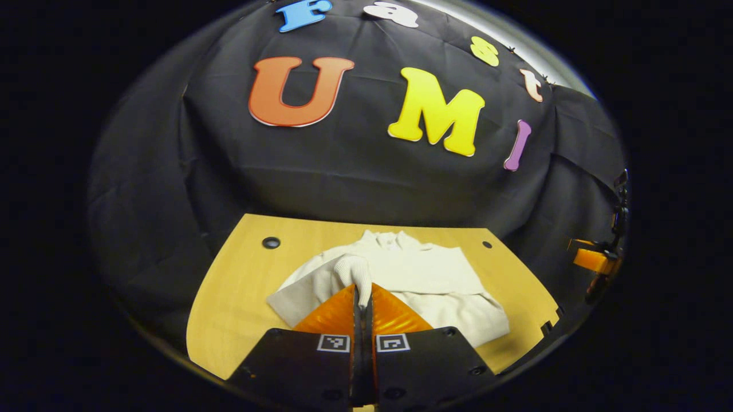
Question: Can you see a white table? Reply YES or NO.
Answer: NO

Question: Find the cream garment and give the pixel.
Answer: (423, 275)

Question: Along the viewing direction, how far away is the spot at (259, 108) (centimetres)? Round it.
Answer: 40 cm

Question: Point to the table.
Answer: (228, 297)

